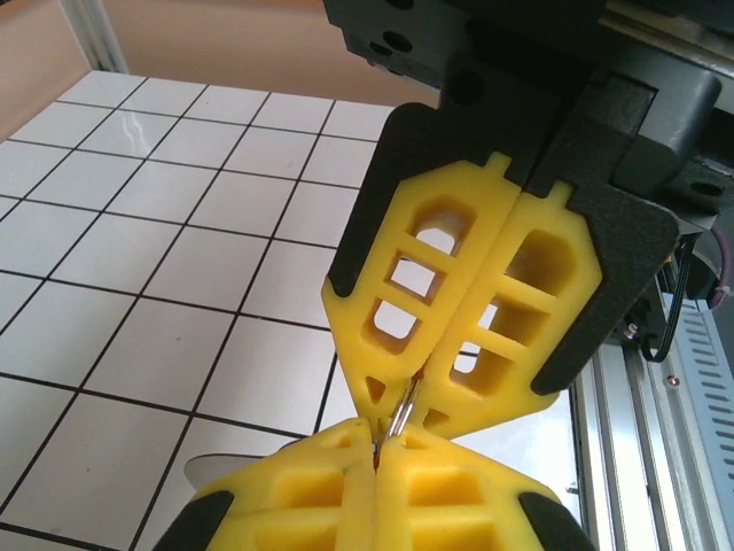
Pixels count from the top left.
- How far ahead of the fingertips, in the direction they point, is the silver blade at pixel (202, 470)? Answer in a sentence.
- The silver blade at pixel (202, 470) lies ahead of the gripper tips, along the gripper axis, by 16.6 cm.
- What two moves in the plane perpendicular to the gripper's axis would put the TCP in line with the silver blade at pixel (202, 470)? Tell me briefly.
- It's 12.2 cm left and 20.3 cm down.
